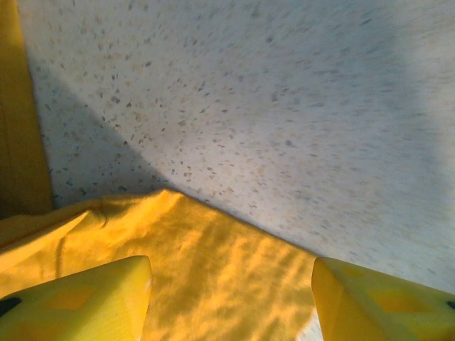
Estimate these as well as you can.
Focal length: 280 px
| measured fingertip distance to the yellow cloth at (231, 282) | 10.1 cm. |
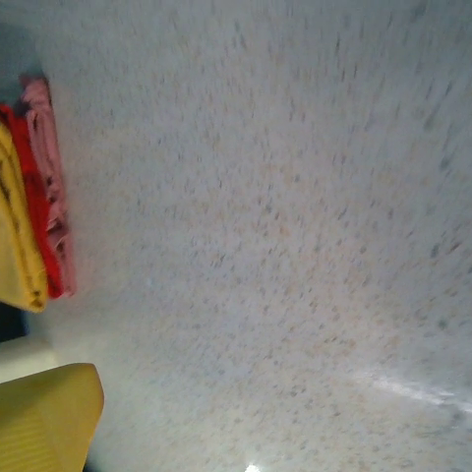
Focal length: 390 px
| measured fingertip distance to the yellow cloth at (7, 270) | 43.8 cm. |
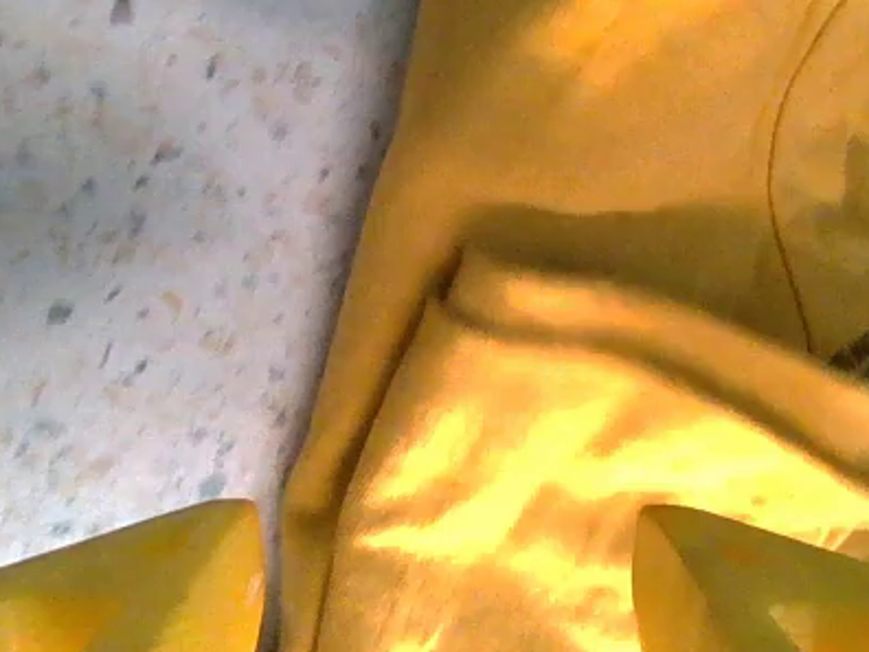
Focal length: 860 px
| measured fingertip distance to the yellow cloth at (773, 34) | 10.3 cm. |
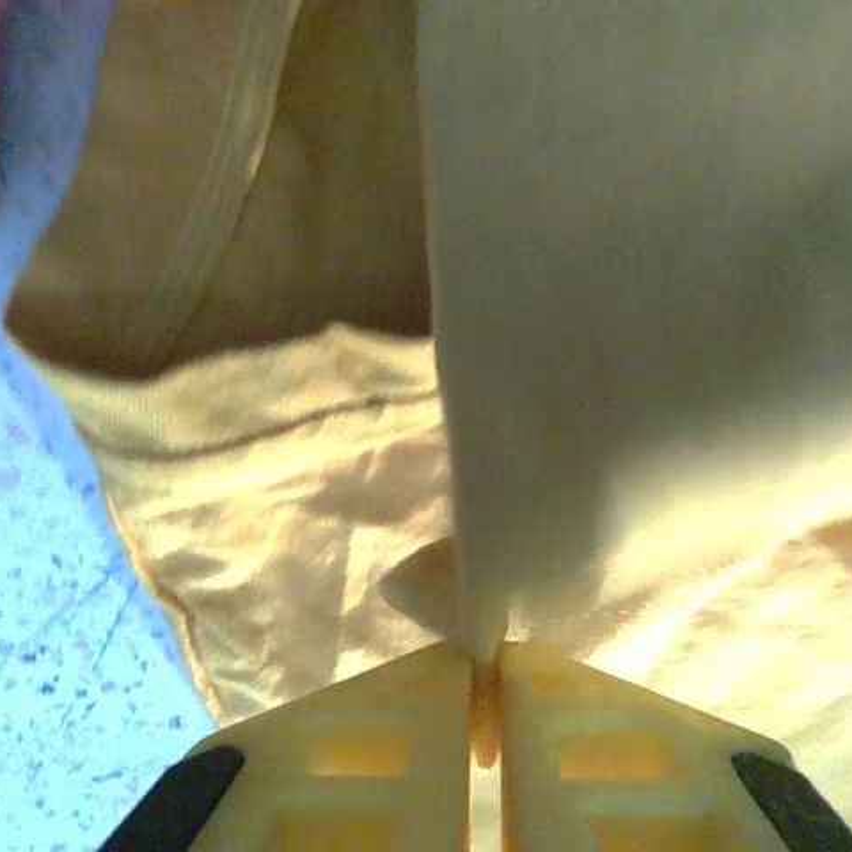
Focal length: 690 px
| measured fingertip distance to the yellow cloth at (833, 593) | 9.9 cm. |
